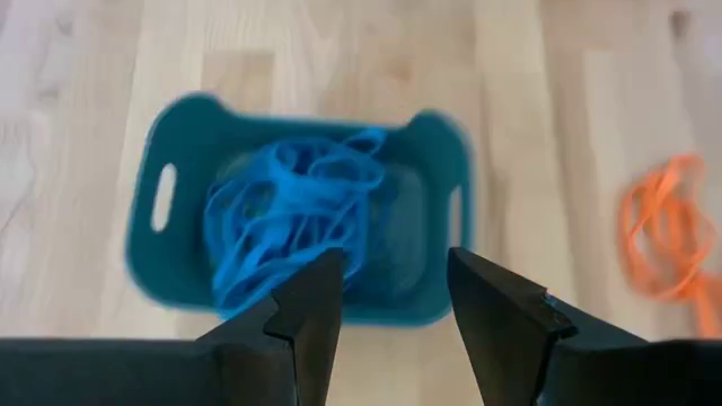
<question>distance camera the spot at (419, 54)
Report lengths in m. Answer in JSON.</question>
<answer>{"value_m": 0.252}</answer>
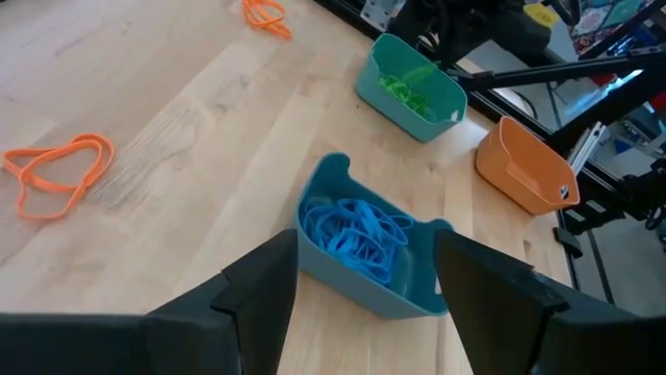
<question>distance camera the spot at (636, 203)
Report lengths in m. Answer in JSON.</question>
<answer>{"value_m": 0.695}</answer>
